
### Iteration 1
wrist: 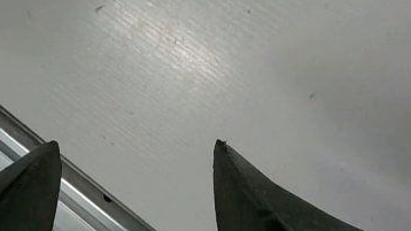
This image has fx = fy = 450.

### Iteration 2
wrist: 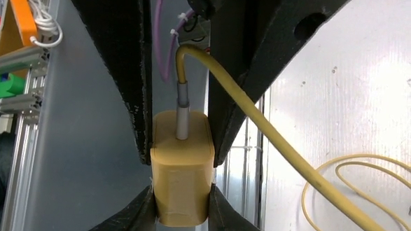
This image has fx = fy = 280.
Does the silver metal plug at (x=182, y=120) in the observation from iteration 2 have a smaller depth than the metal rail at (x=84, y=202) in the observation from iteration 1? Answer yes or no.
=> Yes.
